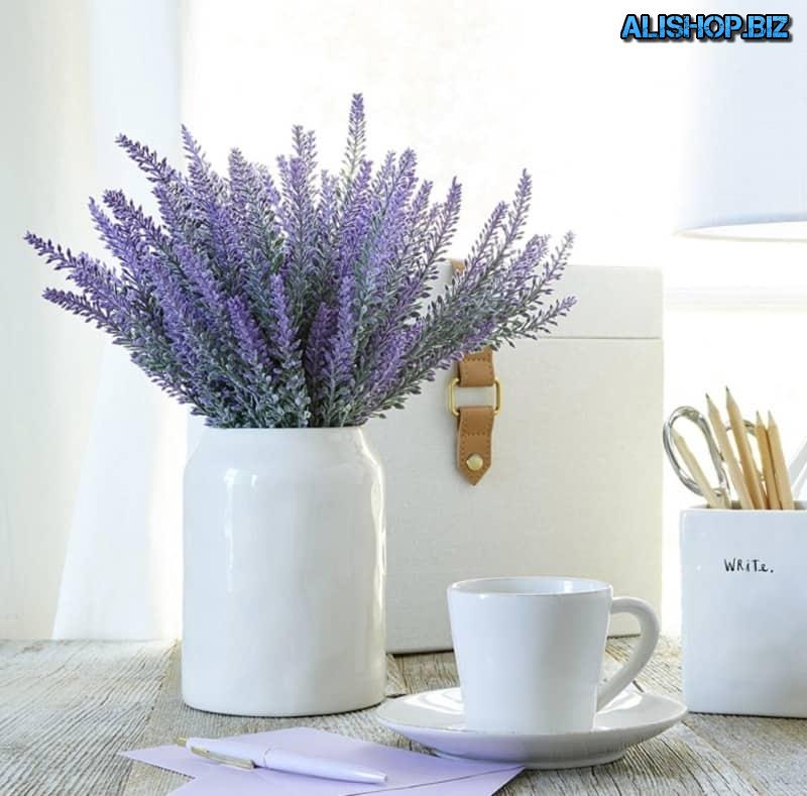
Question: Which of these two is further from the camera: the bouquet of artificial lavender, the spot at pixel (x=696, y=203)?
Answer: spot at pixel (x=696, y=203)

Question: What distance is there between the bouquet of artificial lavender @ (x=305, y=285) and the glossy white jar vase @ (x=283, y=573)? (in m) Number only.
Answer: 0.164

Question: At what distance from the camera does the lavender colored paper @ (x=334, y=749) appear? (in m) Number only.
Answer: 0.945

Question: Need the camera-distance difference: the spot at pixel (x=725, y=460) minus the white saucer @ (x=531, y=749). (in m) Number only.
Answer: 0.179

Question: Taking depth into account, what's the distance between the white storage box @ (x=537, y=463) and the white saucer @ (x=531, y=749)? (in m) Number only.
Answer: 0.423

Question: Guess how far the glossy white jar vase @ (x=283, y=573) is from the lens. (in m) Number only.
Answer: 1.027

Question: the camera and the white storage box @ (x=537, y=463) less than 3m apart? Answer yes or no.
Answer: Yes.

